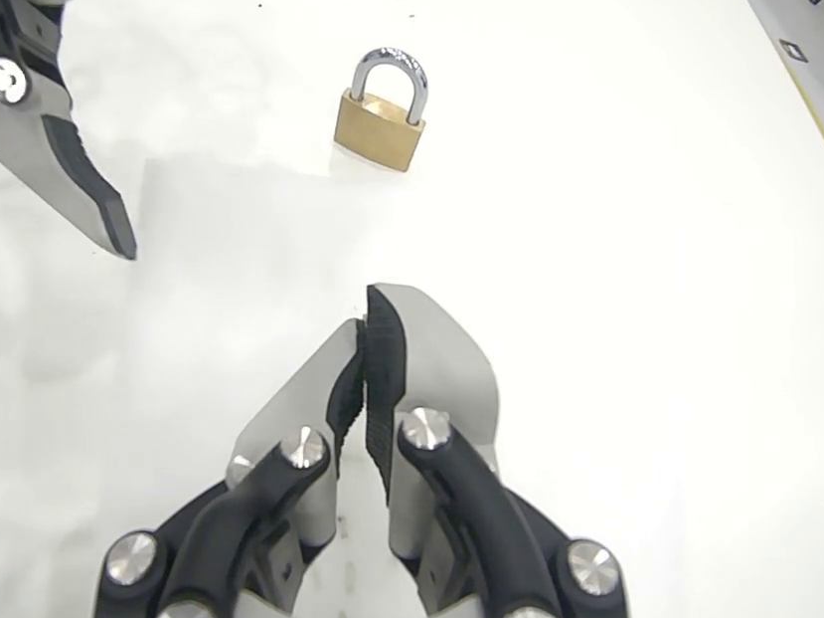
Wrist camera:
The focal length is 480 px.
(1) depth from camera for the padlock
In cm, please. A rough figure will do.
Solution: 25 cm
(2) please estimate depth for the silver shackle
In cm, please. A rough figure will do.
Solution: 21 cm
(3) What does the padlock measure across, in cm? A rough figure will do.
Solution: 4 cm
